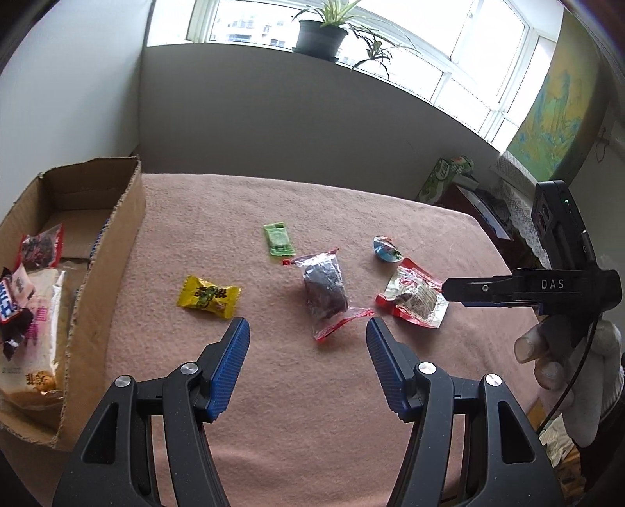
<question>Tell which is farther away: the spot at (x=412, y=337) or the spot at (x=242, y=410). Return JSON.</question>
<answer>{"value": "spot at (x=412, y=337)"}</answer>
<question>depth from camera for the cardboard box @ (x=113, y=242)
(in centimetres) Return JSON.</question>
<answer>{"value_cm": 13.7}</answer>
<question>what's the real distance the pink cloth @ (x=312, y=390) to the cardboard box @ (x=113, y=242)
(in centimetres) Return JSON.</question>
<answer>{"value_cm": 18.5}</answer>
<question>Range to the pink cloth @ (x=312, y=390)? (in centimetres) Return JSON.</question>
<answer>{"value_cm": 15.6}</answer>
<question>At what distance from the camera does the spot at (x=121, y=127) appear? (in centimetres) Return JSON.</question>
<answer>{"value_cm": 40.6}</answer>
